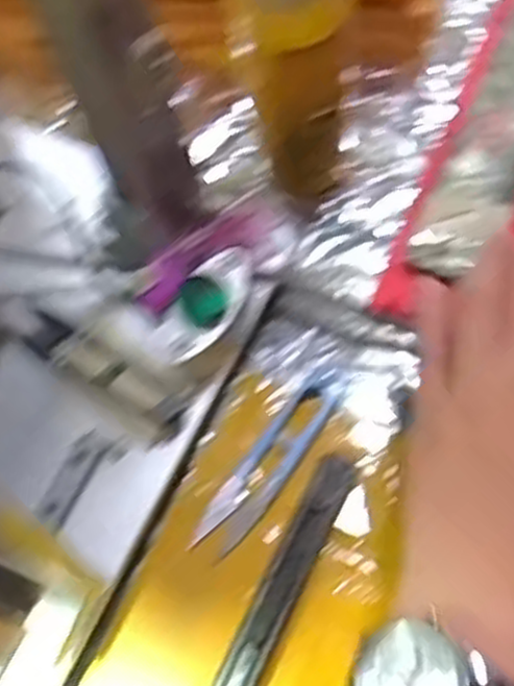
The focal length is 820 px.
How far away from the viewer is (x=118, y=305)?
1.338 ft

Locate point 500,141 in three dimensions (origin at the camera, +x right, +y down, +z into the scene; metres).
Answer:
(0.129, -0.103, 0.441)

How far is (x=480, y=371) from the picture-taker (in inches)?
11.88

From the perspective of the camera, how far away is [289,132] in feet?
1.430

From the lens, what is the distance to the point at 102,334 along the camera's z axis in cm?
40.0

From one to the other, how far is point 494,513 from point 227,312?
0.529 ft

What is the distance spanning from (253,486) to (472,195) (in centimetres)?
18.7

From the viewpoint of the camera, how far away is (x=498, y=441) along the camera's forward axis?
0.904ft

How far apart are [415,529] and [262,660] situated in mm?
101

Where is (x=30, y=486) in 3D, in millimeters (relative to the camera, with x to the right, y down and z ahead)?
(-98, 64, 363)

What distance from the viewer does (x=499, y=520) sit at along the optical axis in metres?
0.260

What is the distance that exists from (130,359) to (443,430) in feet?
0.513

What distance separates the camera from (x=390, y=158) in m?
0.470

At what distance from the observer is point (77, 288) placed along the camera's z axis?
0.414 m

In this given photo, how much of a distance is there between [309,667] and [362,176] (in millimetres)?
271

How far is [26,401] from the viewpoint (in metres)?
0.385

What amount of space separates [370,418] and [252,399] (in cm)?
5.9

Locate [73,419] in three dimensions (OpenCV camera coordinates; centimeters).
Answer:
(-8.3, 3.7, 38.6)
